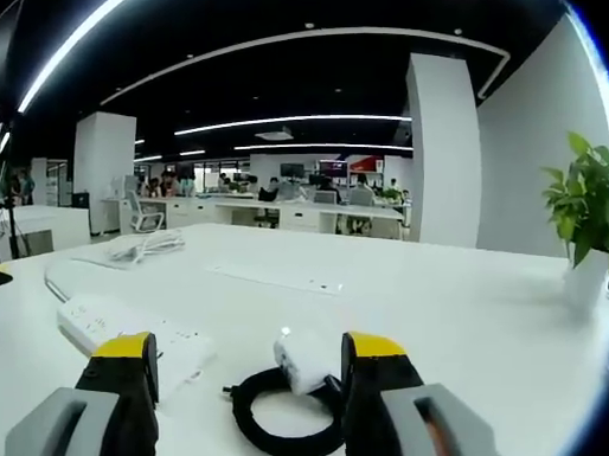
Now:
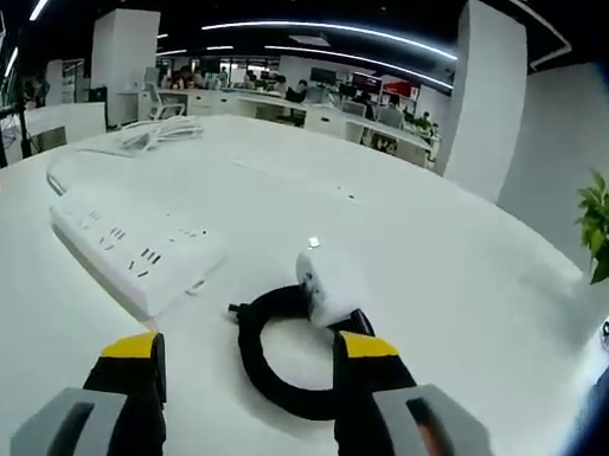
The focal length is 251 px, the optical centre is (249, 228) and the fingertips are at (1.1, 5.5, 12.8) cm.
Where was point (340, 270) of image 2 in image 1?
[311, 348]
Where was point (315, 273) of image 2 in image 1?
[288, 353]
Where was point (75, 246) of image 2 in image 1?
[84, 347]
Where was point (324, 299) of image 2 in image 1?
[297, 371]
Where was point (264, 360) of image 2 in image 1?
[255, 422]
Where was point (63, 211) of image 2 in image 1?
[70, 315]
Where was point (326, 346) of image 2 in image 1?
[309, 408]
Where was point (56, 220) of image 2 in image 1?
[63, 323]
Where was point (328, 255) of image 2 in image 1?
[296, 339]
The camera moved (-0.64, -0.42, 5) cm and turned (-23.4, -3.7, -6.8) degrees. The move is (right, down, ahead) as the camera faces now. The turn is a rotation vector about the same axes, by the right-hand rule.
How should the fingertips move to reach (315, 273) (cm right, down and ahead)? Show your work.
Same point in image 1: (288, 353)
Lens distortion: too large to triangulate
Depth ≈ 15.1 cm
Right of the camera ≈ 4.2 cm
Down from the camera ≈ 2.8 cm
From the fingertips = (right, down, depth) - fingertips = (4.2, 2.8, 15.1) - (1.1, 5.5, 12.8) = (3.1, -2.7, 2.3) cm
Would closing now pinch that exact spot? no
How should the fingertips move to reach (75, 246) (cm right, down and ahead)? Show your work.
Same point in image 1: (84, 347)
Lens distortion: too large to triangulate
Depth ≈ 19.6 cm
Right of the camera ≈ -16.6 cm
Down from the camera ≈ 1.8 cm
From the fingertips = (right, down, depth) - fingertips = (-16.6, 1.8, 19.6) - (1.1, 5.5, 12.8) = (-17.7, -3.7, 6.8) cm
Would closing now pinch that exact spot? no
